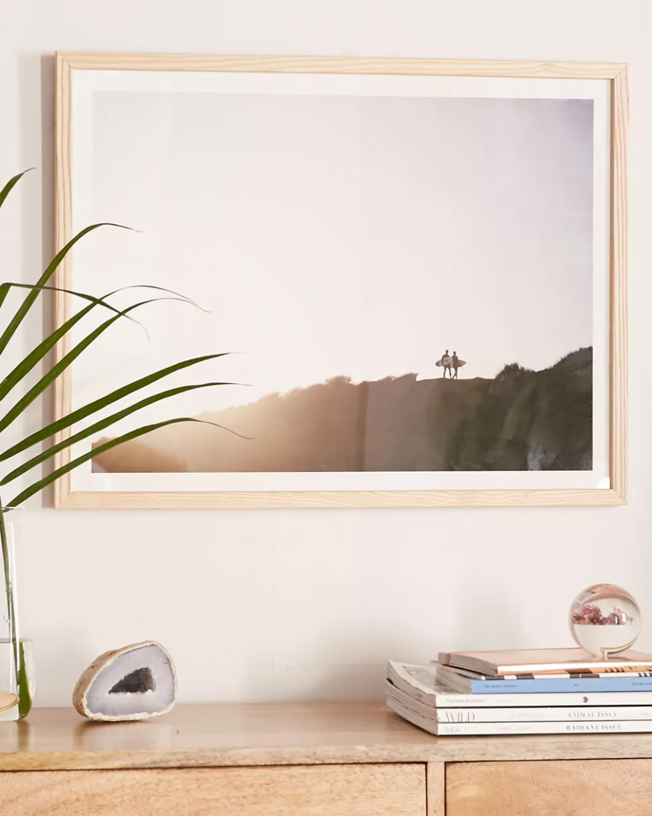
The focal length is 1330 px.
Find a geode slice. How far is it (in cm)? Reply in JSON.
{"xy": [127, 684], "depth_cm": 137.7}
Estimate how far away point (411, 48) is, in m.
1.546
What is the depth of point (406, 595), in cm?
153.3
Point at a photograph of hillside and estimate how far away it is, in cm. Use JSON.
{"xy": [354, 280], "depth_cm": 153.4}
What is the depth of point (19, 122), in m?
1.514
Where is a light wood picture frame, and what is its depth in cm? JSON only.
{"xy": [393, 77], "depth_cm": 153.8}
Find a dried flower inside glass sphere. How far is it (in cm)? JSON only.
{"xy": [605, 619], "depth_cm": 137.6}
